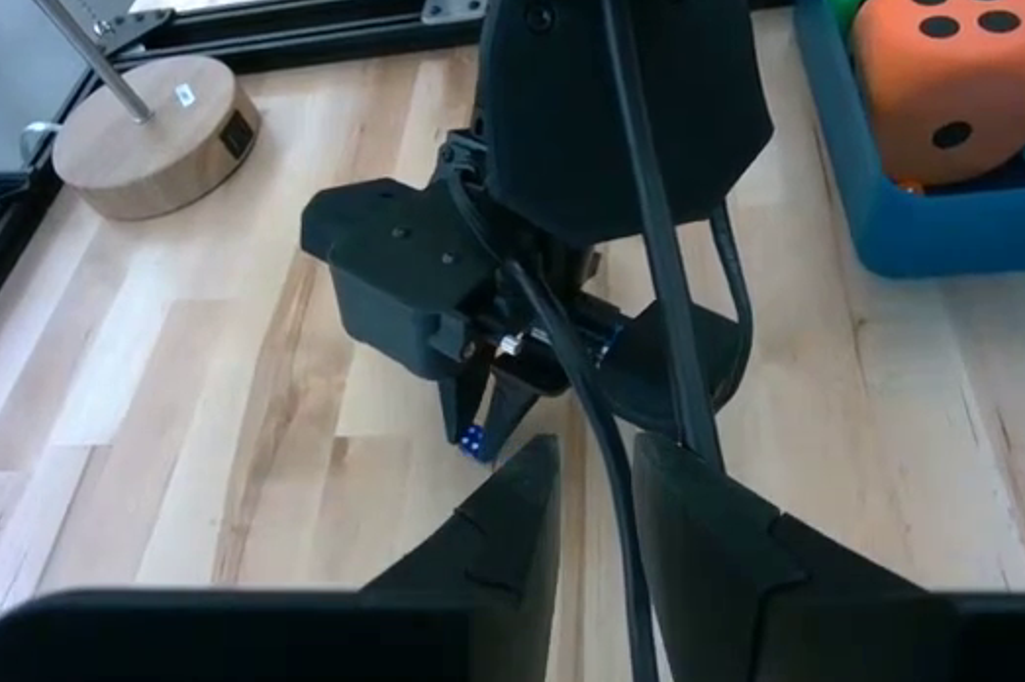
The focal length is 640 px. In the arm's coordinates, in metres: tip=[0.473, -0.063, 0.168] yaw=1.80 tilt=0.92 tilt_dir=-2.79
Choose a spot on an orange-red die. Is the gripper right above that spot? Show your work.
Orange-red die: at (957, 46)
Going straight down, the gripper lands at: (637, 624)
Offset right in the picture: about 0.167 m
Offset up in the picture: about 0.229 m
Picture right, in the arm's axes = (cos(yaw), sin(yaw)) = (cos(1.80), sin(1.80)) = (-0.227, 0.974)
Picture up, in the arm's axes = (-sin(yaw), cos(yaw)) = (-0.974, -0.227)
Move = offset right * picture right + offset up * picture up = 0.167 * (-0.227, 0.974) + 0.229 * (-0.974, -0.227) = (-0.261, 0.111) m
Goal = tip + move = (0.473, -0.063) + (-0.261, 0.111) = (0.212, 0.048) m
Length of the move = sqrt((-0.261)^2 + 0.111^2) = 0.284 m
Lined up (within 0.02 m)? 0.284 >= 0.02, so no
